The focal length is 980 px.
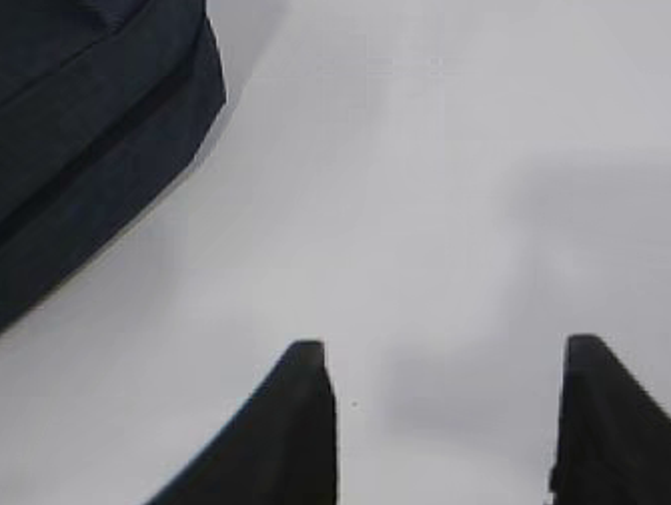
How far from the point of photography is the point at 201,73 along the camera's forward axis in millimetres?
426

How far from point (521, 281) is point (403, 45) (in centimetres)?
14.7

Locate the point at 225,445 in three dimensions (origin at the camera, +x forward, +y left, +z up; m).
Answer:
(0.094, 0.010, -0.018)

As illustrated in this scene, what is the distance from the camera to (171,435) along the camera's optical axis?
1.285ft

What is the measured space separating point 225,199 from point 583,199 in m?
0.161

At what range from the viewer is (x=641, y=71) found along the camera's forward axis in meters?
0.471

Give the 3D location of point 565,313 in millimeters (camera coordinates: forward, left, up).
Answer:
(404, -96, -26)

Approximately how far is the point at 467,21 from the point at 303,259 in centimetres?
16.1

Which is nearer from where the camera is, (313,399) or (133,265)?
(313,399)

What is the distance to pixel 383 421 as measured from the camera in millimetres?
386

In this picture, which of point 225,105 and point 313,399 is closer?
point 313,399

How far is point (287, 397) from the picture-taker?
101 millimetres

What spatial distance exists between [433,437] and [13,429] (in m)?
0.161

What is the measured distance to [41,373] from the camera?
410 millimetres

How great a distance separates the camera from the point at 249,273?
0.426 meters

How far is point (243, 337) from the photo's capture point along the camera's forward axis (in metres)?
0.411

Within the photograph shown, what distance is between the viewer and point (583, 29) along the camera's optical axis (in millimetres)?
489

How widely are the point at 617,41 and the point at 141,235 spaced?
251mm

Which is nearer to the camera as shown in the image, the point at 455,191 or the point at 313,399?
the point at 313,399

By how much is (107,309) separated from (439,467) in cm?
15.3

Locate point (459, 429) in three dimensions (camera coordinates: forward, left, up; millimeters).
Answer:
(382, -48, -69)
